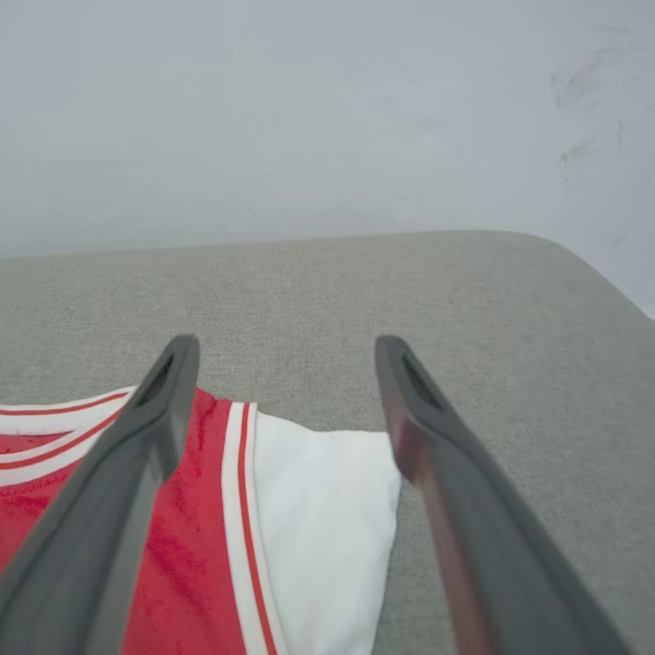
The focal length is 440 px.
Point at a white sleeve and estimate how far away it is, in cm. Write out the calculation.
Position in the image: (327, 476)
Edges: (261, 531), (392, 542)
Apparent size = √((392 − 261)² + (542 − 531)²) = 131 px
Real size ≈ 6.4 cm
Depth = focal length × real size ÷ apparent size = 440 × 6.4 ÷ 131 = 21.5 cm
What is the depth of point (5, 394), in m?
0.295
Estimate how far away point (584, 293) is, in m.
0.372
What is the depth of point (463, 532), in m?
0.067
